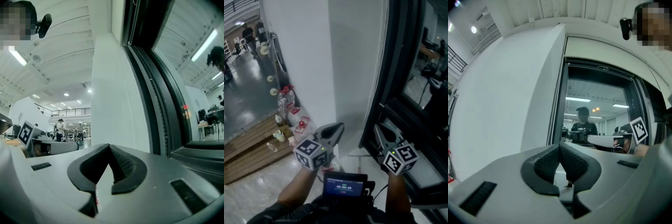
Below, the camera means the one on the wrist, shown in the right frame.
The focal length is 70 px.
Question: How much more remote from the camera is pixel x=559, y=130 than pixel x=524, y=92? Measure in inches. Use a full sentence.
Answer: The offset in depth of pixel x=559, y=130 relative to pixel x=524, y=92 is 8.7 inches.

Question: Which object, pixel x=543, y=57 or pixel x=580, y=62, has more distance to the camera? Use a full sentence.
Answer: Looking at pixel x=543, y=57 and pixel x=580, y=62, the one further back is pixel x=580, y=62.

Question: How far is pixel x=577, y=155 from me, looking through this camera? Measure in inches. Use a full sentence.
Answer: Seen from the camera, pixel x=577, y=155 lies at a depth of 2.6 inches.

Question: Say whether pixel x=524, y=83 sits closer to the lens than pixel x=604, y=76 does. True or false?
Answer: true

